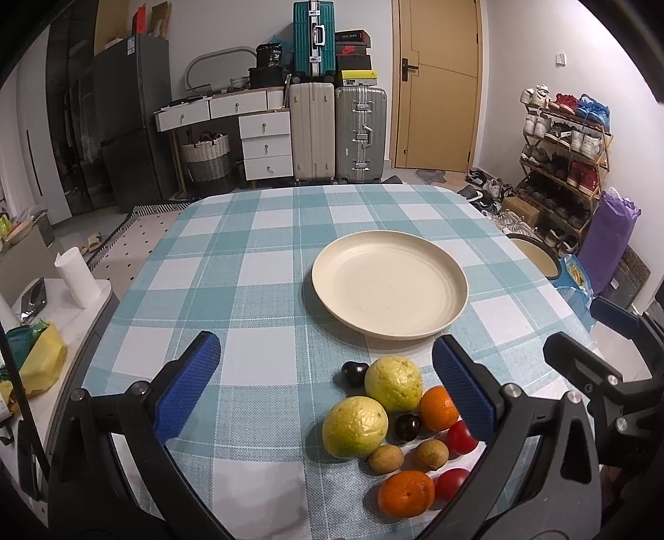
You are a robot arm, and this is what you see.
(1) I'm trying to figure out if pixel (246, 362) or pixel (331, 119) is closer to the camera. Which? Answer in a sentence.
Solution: Pixel (246, 362) is closer.
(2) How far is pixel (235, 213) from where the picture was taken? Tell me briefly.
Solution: Depth: 19.8 inches.
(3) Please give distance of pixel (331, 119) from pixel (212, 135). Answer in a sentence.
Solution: My estimate is 34.7 inches.
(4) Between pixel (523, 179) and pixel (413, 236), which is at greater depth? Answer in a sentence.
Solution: Pixel (523, 179), it's more distant.
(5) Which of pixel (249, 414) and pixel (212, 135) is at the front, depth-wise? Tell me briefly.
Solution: Looks like pixel (249, 414).
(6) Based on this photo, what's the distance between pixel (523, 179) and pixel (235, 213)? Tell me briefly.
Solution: Around 78.2 inches.
